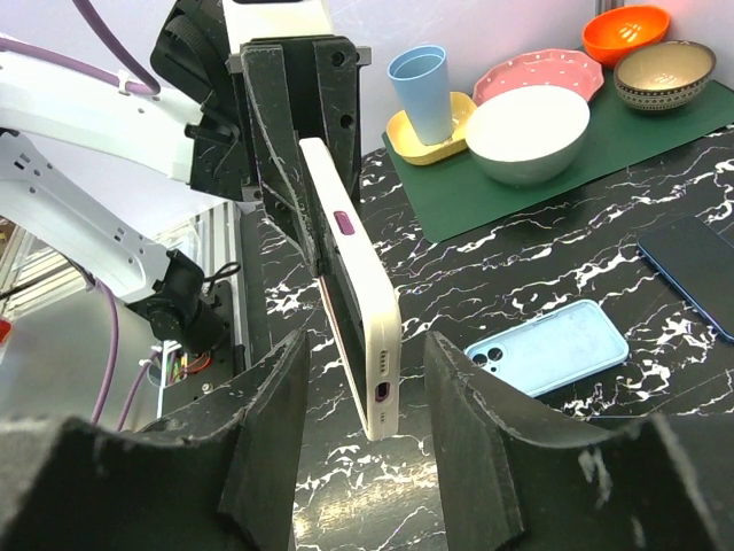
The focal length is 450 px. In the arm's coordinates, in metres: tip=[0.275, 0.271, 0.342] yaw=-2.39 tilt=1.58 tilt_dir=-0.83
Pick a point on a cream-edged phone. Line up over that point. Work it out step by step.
Cream-edged phone: at (358, 293)
Spot straight below the gripper: (366, 338)
Offset right in the image ≈ 0.003 m
Offset up in the image ≈ 0.005 m
Image right, in the arm's axes = (cos(yaw), sin(yaw)) = (cos(-2.39), sin(-2.39)) = (-0.731, -0.683)
Image up, in the arm's axes = (-sin(yaw), cos(yaw)) = (0.683, -0.731)
Move = offset right × image right + offset up × image up = 0.003 × (-0.731, -0.683) + 0.005 × (0.683, -0.731) = (0.001, -0.006) m
New position = tip + move = (0.275, 0.271) + (0.001, -0.006) = (0.276, 0.265) m
Distance to move = √(0.001² + (-0.006)²) = 0.006 m
Lined up to begin with (within 0.02 m)? 0.006 < 0.02, so yes
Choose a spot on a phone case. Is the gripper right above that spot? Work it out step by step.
Phone case: at (571, 343)
Spot straight below the gripper: (366, 338)
Offset right in the image ≈ 0.120 m
Offset up in the image ≈ 0.166 m
Image right, in the arm's axes = (cos(yaw), sin(yaw)) = (cos(-2.39), sin(-2.39)) = (-0.731, -0.683)
Image up, in the arm's axes = (-sin(yaw), cos(yaw)) = (0.683, -0.731)
Move = offset right × image right + offset up × image up = 0.120 × (-0.731, -0.683) + 0.166 × (0.683, -0.731) = (0.026, -0.203) m
New position = tip + move = (0.275, 0.271) + (0.026, -0.203) = (0.301, 0.068) m
Distance to move = √(0.026² + (-0.203)²) = 0.205 m
Lined up (within 0.02 m)? 0.205 ≥ 0.02, so no
